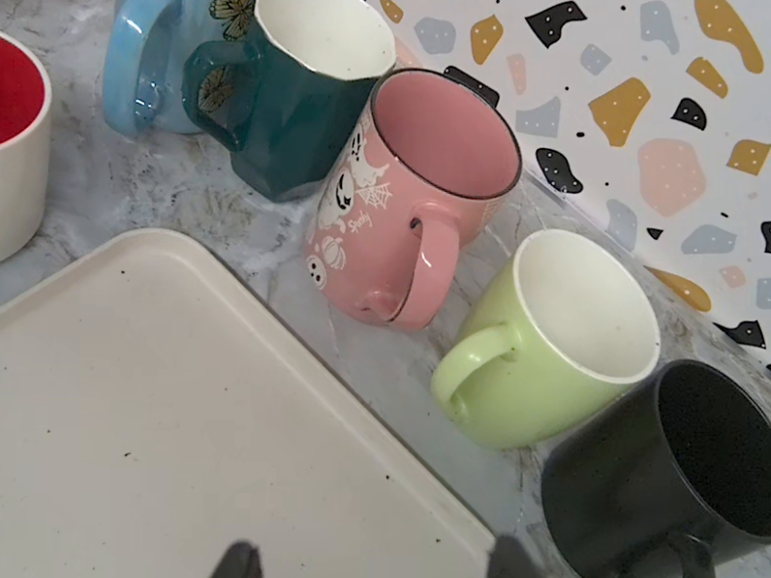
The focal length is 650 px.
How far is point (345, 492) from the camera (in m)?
0.319
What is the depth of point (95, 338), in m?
0.317
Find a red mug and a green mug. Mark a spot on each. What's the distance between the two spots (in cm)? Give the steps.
Red mug: at (373, 212), depth: about 32.9 cm
Green mug: at (554, 289), depth: about 35.5 cm
Offset in the image plane: about 10.6 cm
Depth offset = 35.5 - 32.9 = 2.6 cm
Distance = sqrt(offset in the image plane^2 + depth offset^2) = sqrt(10.6^2 + 2.6^2) = 10.9 cm
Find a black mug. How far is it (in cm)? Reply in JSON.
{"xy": [670, 482], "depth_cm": 28.8}
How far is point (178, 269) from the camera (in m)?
0.358
